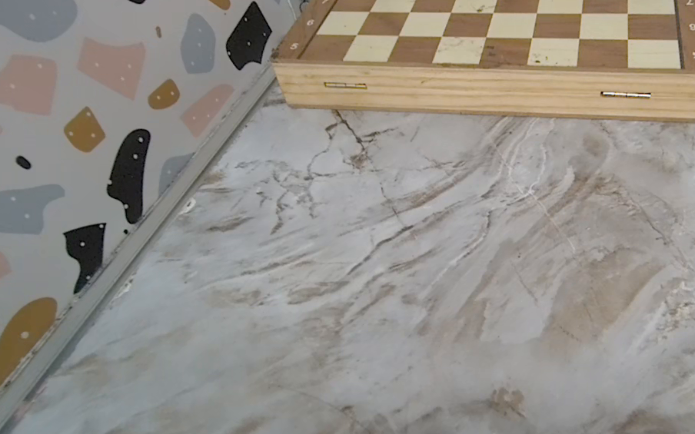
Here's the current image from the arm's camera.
Which is the more distant of the spot at pixel (578, 87) and the spot at pixel (500, 410)? Tell me briefly.
=> the spot at pixel (578, 87)
Can you tell how far the spot at pixel (551, 193) is from the camera in metres? Tell me briefly.
=> Close to 0.238 m.
Which one is farther, camera-wise: the spot at pixel (309, 429) or the spot at pixel (9, 426)? Answer in a sentence.
=> That's the spot at pixel (9, 426).
what depth is the spot at pixel (106, 110) at
Use metres. Tell me briefly.
=> Somewhere near 0.356 m.
Distance of the spot at pixel (654, 319) from the lens in metres? Answer in a sentence.
=> It's 0.178 m away.
What is the distance between the spot at pixel (500, 410) and the spot at pixel (9, 426), measured point to point in metres? Tell me briefly.
=> Roughly 0.192 m.
